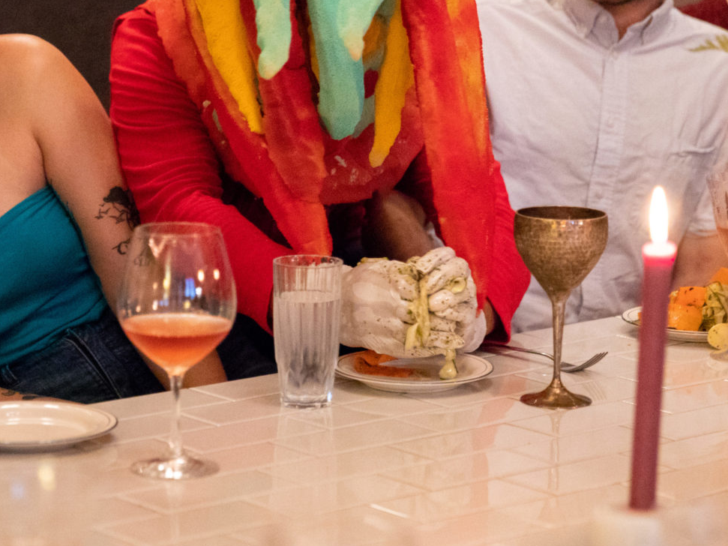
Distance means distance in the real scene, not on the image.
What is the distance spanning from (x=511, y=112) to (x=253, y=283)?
102 centimetres

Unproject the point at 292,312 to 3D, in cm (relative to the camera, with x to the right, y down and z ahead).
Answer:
(-8, 5, 158)

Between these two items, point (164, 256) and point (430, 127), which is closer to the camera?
point (164, 256)

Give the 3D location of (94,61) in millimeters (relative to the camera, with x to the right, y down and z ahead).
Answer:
(-714, -562, 3517)

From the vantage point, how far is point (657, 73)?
2882 millimetres

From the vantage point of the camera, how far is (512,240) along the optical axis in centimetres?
219

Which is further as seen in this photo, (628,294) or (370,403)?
(628,294)

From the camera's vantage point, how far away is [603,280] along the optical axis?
111 inches

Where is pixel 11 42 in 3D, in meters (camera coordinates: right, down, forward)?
(-0.62, -0.41, 2.35)

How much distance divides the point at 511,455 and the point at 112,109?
108 cm

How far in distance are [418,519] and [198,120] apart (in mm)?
1128

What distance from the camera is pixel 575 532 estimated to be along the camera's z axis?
1217 millimetres

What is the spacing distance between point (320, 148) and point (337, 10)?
241 millimetres

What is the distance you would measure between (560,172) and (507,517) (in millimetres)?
1700

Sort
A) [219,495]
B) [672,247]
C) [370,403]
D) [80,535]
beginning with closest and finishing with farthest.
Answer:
[80,535] < [672,247] < [219,495] < [370,403]

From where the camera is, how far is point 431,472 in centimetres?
137

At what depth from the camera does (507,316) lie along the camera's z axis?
2002 millimetres

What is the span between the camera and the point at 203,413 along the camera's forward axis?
158cm

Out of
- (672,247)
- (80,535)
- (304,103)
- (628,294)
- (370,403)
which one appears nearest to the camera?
(80,535)

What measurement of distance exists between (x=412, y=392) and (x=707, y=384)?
0.39 metres

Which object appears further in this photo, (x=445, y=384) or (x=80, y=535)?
(x=445, y=384)

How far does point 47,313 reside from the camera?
2300 mm

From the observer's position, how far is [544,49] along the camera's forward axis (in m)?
2.91
